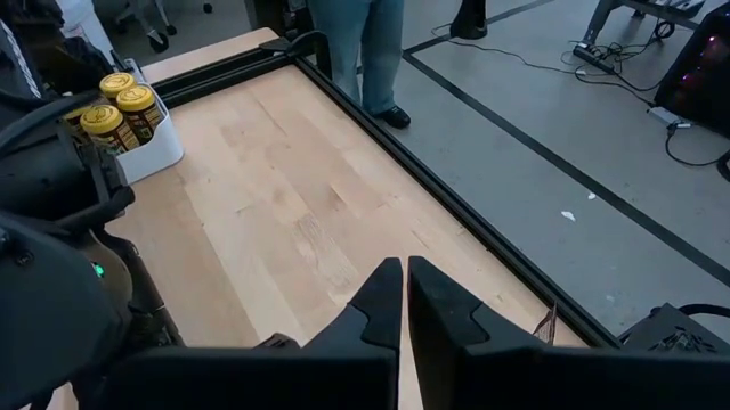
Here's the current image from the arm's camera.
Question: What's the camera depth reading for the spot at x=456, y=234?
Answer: 502 millimeters

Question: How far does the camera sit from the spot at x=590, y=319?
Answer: 411 millimeters

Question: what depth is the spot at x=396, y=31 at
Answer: 1542 millimeters

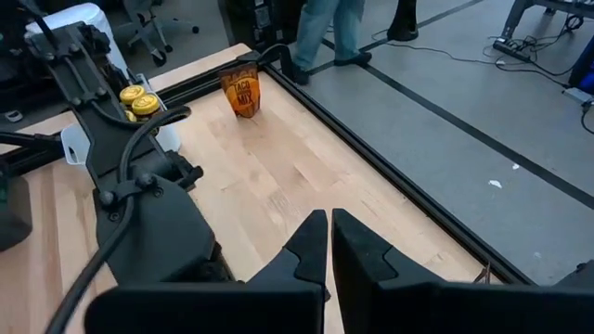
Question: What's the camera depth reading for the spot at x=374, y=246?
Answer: 75 millimeters

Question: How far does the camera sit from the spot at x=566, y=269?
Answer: 1182 millimeters

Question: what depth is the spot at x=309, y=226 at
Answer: 89 millimeters

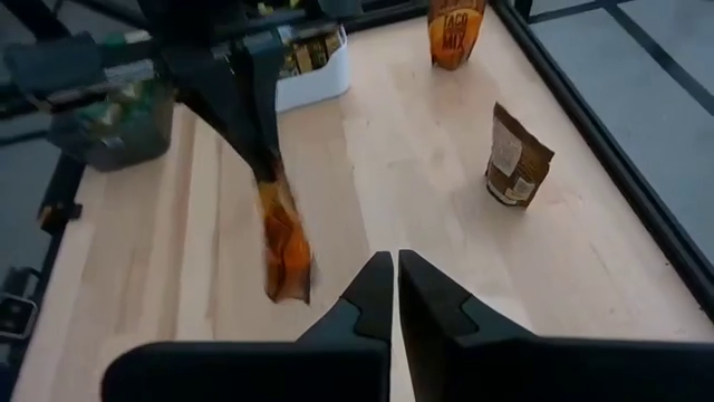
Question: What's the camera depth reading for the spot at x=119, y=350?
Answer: 405 millimeters

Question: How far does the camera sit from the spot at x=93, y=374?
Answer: 395 millimeters

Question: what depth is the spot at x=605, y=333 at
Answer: 343 millimeters

